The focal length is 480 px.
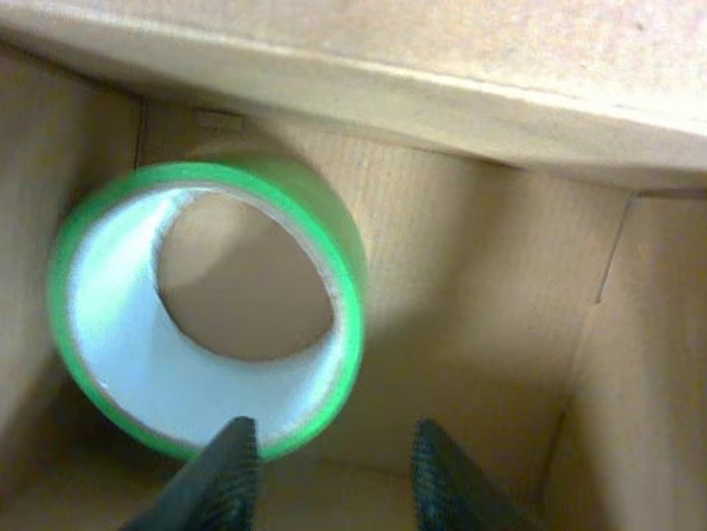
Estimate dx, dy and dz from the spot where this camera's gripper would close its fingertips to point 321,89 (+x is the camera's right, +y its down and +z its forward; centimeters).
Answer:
(-0.3, -7.1, 0.5)

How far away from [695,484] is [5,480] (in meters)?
0.186

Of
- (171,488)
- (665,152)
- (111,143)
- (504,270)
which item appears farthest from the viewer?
(504,270)

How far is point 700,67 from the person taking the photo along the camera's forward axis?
0.075 meters

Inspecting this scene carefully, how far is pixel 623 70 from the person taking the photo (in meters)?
0.075

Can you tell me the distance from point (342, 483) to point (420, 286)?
0.278 ft

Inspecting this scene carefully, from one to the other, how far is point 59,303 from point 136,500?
7.0cm

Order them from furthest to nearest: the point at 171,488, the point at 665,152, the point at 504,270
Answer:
the point at 504,270
the point at 665,152
the point at 171,488

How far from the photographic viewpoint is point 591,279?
0.598ft

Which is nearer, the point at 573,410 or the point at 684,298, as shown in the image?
the point at 684,298

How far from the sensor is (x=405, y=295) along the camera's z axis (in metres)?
0.185

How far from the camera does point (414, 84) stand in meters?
0.081

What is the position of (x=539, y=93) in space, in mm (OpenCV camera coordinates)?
(29, -27, 76)

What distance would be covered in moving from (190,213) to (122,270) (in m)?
0.033

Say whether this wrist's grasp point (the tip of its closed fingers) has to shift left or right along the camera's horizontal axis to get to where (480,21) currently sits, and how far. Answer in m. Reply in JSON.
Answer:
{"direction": "right", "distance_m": 0.024}

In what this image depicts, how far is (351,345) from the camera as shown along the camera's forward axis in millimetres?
138

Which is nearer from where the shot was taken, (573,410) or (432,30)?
(432,30)

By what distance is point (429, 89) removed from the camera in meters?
0.082

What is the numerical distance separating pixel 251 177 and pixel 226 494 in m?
0.084

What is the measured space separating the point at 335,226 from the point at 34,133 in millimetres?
86

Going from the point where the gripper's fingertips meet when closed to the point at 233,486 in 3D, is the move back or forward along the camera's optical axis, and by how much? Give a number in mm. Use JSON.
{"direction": "back", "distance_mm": 20}

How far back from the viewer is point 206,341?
0.191 m

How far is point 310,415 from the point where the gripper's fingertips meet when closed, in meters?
0.051

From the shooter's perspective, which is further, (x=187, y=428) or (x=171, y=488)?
(x=187, y=428)

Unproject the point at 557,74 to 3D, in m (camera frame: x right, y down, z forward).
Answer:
(0.032, -0.030, 0.076)

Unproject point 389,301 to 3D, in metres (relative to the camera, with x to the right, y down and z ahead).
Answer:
(0.014, 0.014, 0.186)

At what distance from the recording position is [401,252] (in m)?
0.182
